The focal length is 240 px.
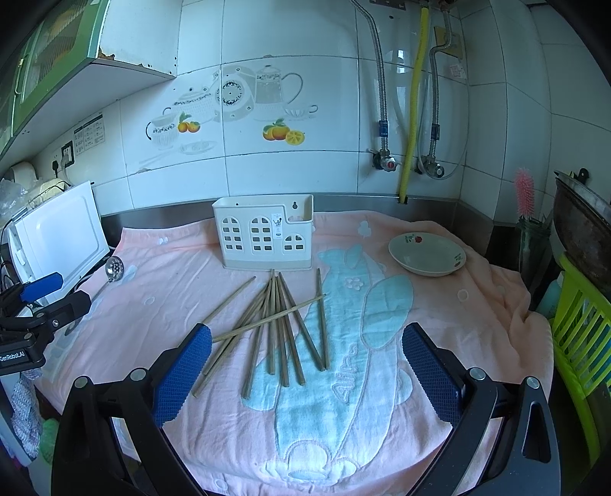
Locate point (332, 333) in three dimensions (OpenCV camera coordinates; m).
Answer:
(0.040, 0.108, 0.333)

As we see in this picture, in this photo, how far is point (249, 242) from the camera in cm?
45.1

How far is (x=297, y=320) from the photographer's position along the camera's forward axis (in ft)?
1.181

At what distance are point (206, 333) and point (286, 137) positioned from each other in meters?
0.515

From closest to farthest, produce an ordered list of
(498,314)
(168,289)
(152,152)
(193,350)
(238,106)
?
(193,350)
(498,314)
(168,289)
(238,106)
(152,152)

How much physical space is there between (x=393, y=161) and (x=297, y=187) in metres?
0.242

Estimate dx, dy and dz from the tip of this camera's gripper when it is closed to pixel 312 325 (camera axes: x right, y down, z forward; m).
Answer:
(0.011, 0.064, 0.220)

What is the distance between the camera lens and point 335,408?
230 millimetres

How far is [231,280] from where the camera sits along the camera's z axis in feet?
1.484

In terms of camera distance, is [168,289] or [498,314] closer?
[498,314]

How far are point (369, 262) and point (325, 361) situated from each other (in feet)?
0.917

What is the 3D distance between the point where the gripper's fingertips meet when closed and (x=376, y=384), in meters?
0.194

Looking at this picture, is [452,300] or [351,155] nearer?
[452,300]

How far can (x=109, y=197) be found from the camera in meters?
0.541

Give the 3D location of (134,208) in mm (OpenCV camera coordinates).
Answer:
(-520, -158, 568)

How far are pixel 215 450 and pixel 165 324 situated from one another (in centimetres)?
23.6

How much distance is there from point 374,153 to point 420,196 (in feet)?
0.578

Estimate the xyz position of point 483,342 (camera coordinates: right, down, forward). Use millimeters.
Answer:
(280, 129, 273)

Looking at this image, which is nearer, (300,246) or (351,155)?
(300,246)

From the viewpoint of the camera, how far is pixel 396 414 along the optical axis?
0.702 feet

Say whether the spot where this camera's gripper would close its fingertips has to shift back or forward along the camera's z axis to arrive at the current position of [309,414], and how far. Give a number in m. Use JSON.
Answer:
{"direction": "forward", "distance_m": 0.094}

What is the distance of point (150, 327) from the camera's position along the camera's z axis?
1.077ft

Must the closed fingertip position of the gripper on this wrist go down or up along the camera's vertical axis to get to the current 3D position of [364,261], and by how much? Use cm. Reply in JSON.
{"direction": "up", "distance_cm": 3.1}

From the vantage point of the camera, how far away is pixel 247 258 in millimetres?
470

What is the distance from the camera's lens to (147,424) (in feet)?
0.137

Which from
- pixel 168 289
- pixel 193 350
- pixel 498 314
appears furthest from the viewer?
pixel 168 289

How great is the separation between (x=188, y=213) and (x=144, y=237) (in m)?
0.170
